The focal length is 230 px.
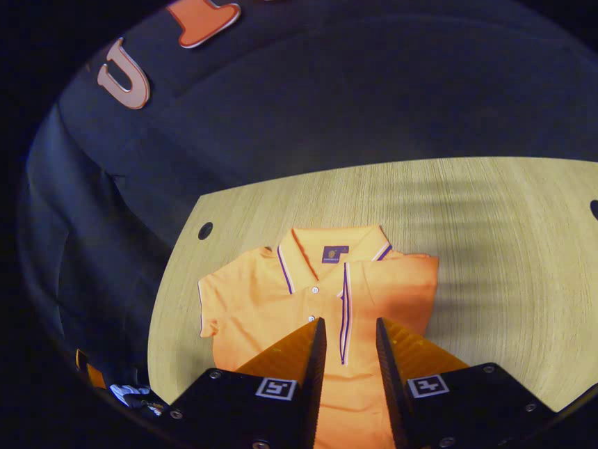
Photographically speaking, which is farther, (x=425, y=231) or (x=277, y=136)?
(x=277, y=136)

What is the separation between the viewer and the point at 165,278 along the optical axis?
0.48 m

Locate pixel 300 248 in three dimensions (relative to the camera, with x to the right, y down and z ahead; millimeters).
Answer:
(2, 42, 342)

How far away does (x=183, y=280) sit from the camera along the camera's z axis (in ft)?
1.42

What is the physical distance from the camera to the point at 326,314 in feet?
0.82

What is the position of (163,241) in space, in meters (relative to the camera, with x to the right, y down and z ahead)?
(-0.525, 0.069, 0.732)

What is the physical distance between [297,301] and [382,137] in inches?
12.07

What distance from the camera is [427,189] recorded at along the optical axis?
29.4cm

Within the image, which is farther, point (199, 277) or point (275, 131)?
point (199, 277)

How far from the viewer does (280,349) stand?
0.332 feet

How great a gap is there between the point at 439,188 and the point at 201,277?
18.27 inches

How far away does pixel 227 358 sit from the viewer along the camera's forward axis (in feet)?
0.87

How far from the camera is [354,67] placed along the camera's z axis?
0.674ft

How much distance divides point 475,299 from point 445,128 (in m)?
0.28

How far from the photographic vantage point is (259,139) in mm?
386

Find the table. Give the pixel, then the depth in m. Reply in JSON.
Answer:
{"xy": [509, 285], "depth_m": 0.157}

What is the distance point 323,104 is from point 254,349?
0.40 m

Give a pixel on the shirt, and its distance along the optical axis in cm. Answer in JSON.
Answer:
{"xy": [258, 300], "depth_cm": 31.0}

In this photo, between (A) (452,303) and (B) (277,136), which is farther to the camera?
(B) (277,136)
